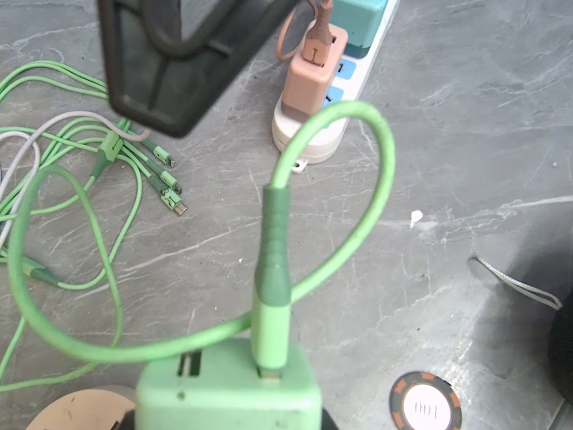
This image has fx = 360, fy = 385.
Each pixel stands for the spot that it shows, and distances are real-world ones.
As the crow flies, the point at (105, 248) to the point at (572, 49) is 39.0 cm.
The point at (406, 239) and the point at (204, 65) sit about 23.6 cm from each other.
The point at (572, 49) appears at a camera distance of 32.6 cm.
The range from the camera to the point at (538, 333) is 25.5 cm.
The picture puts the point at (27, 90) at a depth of 30.4 cm.
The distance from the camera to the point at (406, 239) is 27.2 cm.
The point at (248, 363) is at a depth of 8.3 cm.
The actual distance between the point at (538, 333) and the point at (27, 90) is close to 43.2 cm.
